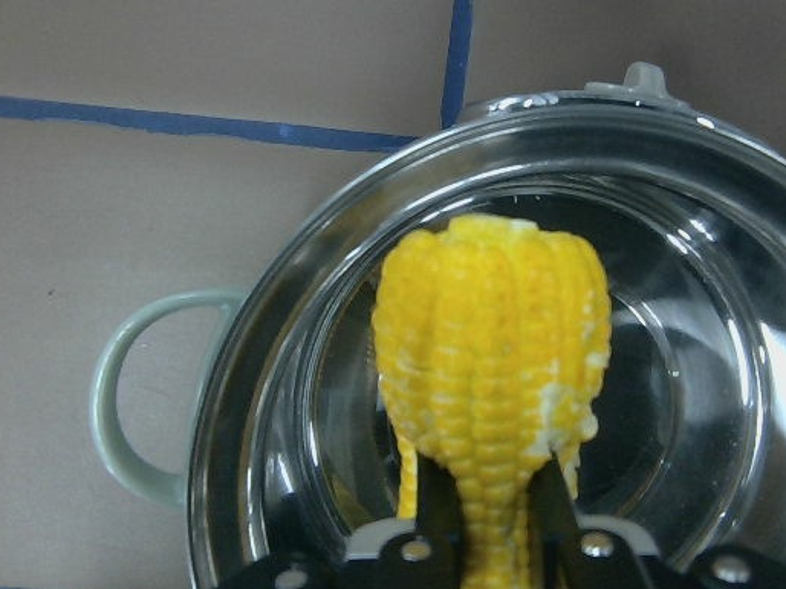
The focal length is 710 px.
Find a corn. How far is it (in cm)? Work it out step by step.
Position in the image: (491, 312)
Edge pixels: (386, 406), (589, 406)
Size in pixels = 589 - 386 = 203 px
True size ~ 4.5 cm
Distance = focal length * true size / size in pixels = 710 * 4.5 / 203 = 15.7 cm
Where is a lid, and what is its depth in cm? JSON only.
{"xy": [753, 407], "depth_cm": 28.7}
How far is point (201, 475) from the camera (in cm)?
21.3
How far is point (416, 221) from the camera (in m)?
0.23
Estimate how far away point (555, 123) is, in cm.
21.3
